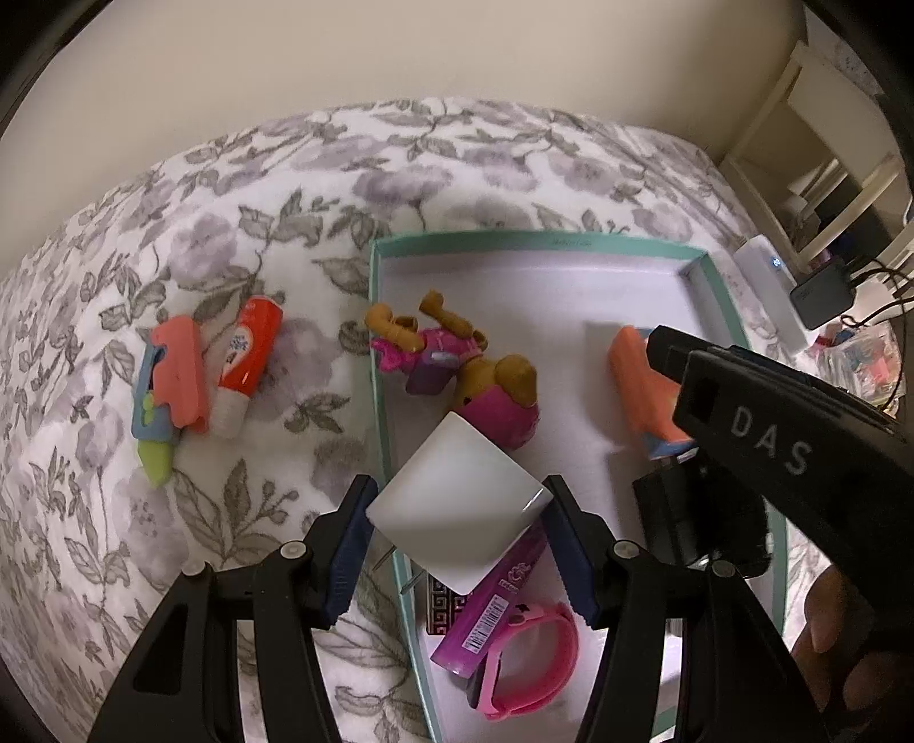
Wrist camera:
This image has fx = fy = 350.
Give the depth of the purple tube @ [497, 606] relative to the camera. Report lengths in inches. Roughly 4.9 in from the viewpoint.
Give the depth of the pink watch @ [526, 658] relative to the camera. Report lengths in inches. Roughly 5.3 in from the viewpoint.
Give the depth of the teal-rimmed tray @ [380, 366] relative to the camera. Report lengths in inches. Roughly 5.6 in from the viewpoint.
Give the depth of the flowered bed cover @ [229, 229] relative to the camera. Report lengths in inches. Roughly 7.7 in from the viewpoint.
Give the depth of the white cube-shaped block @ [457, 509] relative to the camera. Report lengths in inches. Roughly 3.7 in from the viewpoint.
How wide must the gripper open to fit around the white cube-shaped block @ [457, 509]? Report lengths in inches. Best guess: 1.5 in.
